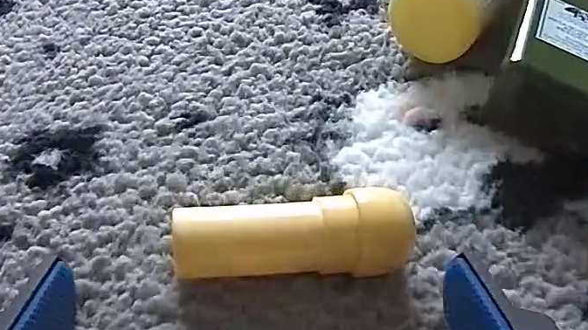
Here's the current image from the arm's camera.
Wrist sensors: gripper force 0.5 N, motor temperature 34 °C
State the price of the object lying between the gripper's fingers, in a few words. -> Can't tell from the photo.
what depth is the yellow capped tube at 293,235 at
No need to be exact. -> ~0.12 meters
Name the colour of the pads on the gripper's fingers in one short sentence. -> The pads on the gripper's fingers are blue.
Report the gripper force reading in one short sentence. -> The gripper force reading is 0.5 N.
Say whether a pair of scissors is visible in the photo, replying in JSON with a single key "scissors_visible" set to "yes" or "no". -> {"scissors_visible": "no"}
